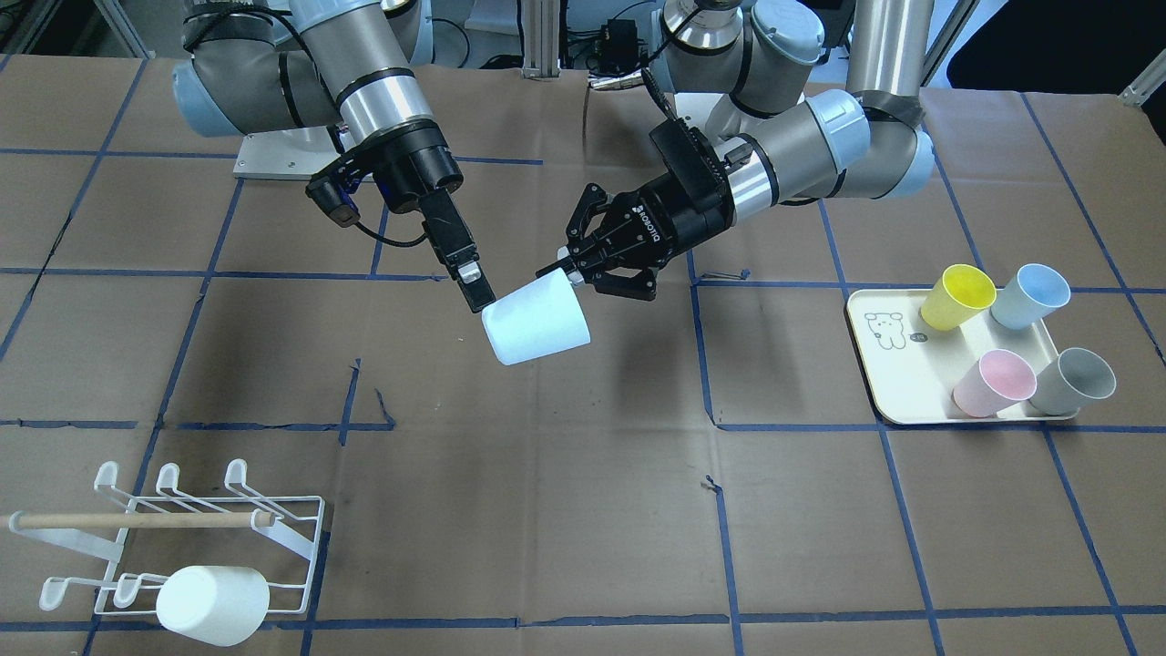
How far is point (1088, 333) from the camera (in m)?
0.97
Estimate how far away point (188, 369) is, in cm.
86.9
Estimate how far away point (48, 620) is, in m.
0.71
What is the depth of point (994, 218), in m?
1.09
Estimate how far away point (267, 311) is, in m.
0.92
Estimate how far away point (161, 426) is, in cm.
82.8
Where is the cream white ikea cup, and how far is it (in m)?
(217, 604), 0.589 m
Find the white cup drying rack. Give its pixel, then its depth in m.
(164, 530), 0.765 m
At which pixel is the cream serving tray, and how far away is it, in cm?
(915, 368), 92.3 cm
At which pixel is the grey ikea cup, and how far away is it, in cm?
(1077, 377), 88.0 cm
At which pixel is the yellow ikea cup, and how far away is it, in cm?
(961, 292), 94.4 cm
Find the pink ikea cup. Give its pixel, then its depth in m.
(1000, 379), 0.877 m
